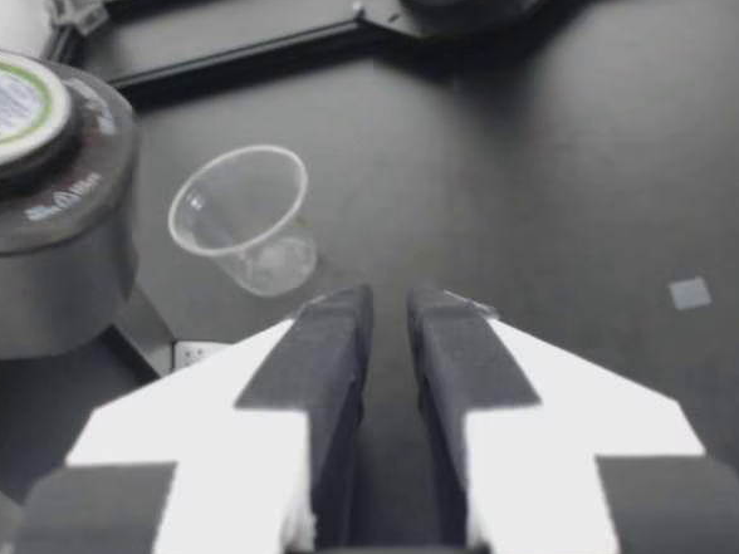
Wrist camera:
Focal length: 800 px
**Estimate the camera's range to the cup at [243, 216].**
about 57.2 centimetres

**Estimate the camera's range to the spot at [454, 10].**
about 66.1 centimetres

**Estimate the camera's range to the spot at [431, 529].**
about 41.4 centimetres

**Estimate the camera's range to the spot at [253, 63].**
about 72.0 centimetres

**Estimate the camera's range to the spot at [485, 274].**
about 50.7 centimetres

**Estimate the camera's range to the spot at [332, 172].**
about 61.0 centimetres

